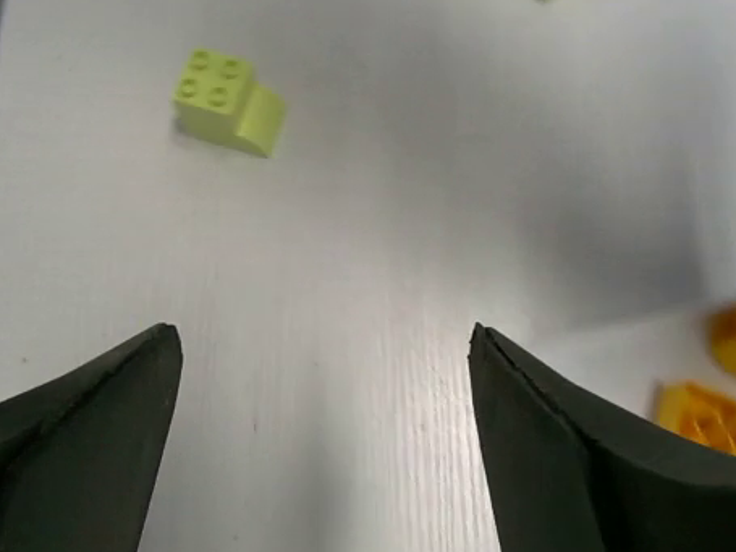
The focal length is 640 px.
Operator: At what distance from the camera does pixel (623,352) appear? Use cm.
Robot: 32.1 centimeters
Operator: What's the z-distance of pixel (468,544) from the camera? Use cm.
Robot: 29.4 centimeters
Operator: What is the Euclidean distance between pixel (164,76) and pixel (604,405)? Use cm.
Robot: 31.5 centimeters
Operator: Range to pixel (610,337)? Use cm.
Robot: 32.3 centimeters
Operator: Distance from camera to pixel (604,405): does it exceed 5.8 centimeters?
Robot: yes
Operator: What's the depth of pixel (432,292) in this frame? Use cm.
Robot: 32.4 centimeters
